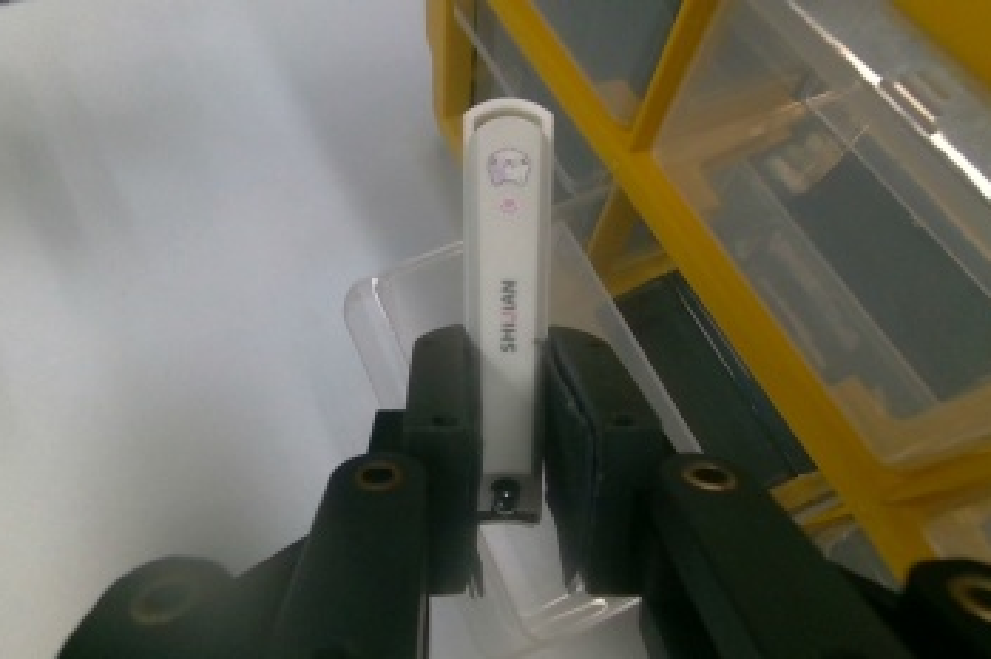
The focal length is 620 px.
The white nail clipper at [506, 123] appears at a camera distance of three inches.
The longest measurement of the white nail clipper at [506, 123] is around two inches.
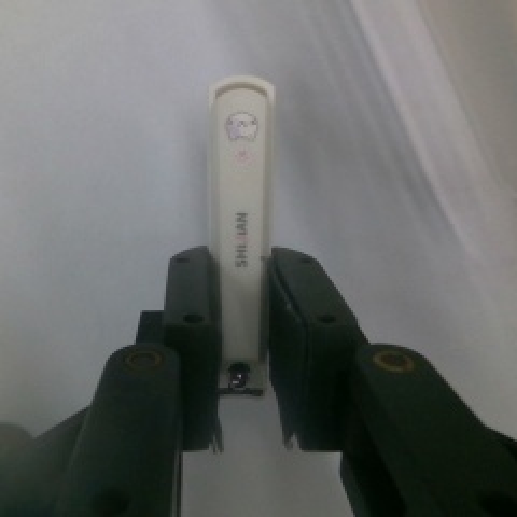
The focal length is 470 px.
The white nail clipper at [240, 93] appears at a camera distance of three inches.
